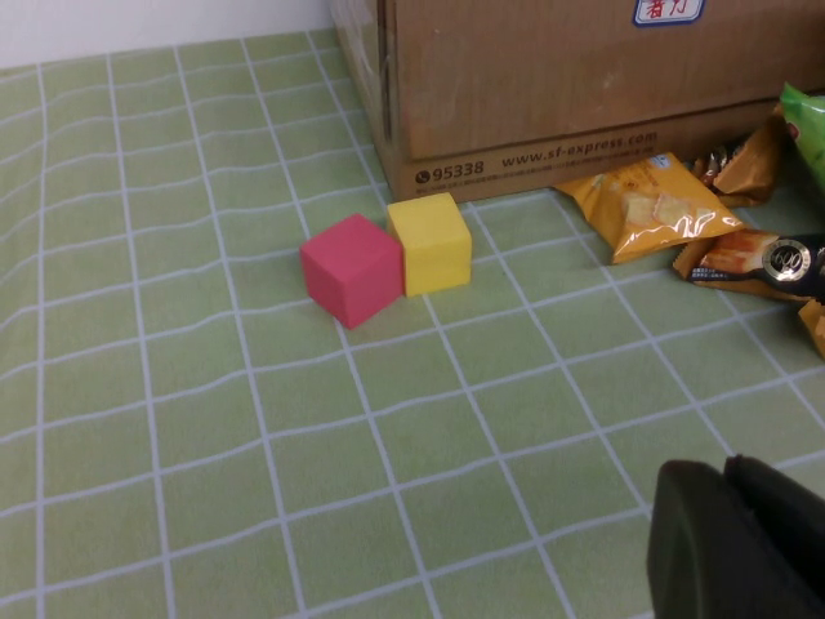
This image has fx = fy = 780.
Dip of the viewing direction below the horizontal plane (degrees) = 47°
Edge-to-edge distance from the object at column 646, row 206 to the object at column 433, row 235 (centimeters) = 7.6 centimeters
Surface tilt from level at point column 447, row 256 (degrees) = 88°
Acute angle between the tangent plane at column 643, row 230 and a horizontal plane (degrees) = 30°
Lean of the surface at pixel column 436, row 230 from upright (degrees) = 87°
